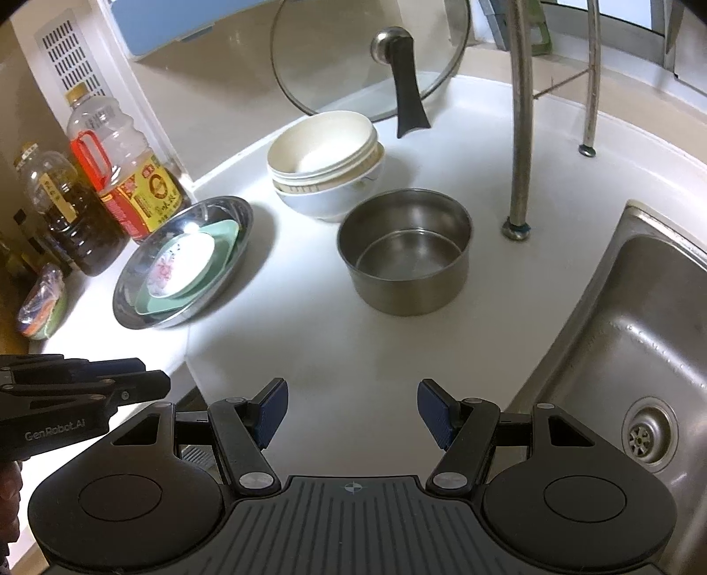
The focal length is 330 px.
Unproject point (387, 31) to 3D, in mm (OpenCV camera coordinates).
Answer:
(51, -376, 327)

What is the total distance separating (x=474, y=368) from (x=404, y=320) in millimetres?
71

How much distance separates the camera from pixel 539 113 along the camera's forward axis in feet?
1.298

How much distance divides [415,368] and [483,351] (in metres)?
0.053

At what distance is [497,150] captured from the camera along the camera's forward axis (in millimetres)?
390

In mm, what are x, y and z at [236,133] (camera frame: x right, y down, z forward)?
(-166, -257, 416)

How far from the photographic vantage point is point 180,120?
1.151ft

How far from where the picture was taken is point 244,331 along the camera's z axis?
0.301 meters

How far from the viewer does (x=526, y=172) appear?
0.761 feet

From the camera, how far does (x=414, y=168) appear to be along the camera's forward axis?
0.401m

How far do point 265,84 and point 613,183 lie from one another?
19.96 inches

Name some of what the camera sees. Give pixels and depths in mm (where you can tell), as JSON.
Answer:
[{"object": "glass lid", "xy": [371, 61]}, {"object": "steel pipe", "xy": [519, 132], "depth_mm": 208}, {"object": "steel pot", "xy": [404, 256], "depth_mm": 308}, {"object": "basin", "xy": [238, 217], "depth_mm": 384}, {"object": "sink", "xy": [619, 335], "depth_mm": 371}, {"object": "stacked bowls", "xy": [322, 150], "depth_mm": 368}]

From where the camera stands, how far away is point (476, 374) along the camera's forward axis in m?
0.223

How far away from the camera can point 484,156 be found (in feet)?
1.270

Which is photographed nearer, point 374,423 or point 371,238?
point 374,423

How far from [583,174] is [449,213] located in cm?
23.9

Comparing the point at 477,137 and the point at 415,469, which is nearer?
the point at 415,469
